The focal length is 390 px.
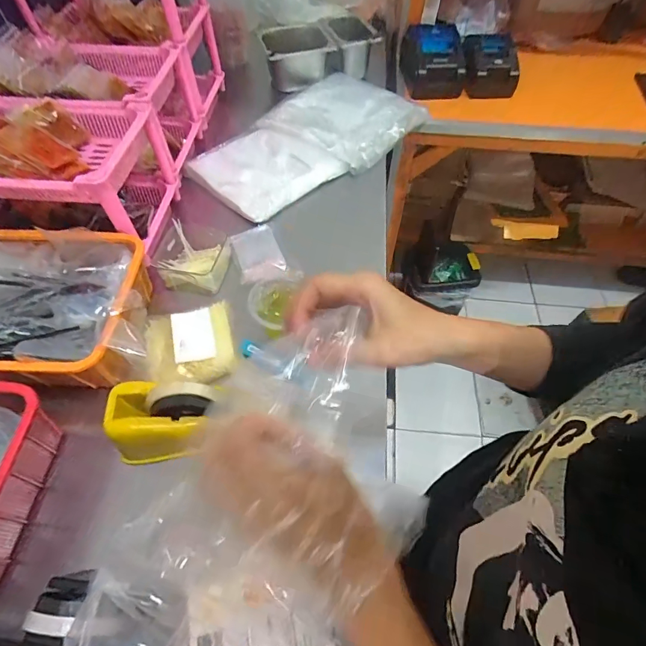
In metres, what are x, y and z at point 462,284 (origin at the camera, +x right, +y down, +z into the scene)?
(0.490, -0.134, 1.382)

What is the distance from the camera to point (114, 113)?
2.018 feet

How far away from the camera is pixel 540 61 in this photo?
1.106 m

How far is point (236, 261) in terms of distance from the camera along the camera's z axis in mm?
673

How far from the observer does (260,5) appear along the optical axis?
1031 mm

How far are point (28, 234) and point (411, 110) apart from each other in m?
0.810

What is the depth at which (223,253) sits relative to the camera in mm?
663

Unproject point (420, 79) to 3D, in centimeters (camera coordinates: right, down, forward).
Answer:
(24.6, -61.5, 99.0)

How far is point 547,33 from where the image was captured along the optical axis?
1.107 meters

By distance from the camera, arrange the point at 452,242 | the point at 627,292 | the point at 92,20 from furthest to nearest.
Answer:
the point at 627,292, the point at 452,242, the point at 92,20

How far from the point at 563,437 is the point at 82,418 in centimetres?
56.6

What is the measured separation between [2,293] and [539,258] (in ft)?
5.383

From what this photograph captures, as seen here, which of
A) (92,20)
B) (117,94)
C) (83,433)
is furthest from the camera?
(92,20)

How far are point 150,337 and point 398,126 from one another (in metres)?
0.683

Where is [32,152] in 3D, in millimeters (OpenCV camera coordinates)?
(-395, -232, 535)

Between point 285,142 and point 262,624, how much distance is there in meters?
0.788

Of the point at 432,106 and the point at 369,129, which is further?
the point at 432,106

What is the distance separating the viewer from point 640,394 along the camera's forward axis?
0.208 meters

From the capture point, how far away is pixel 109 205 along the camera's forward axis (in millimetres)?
552

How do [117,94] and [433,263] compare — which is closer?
[117,94]

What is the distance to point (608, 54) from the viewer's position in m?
1.109

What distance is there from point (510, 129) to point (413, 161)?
0.759ft

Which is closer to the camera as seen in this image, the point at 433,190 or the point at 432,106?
the point at 432,106
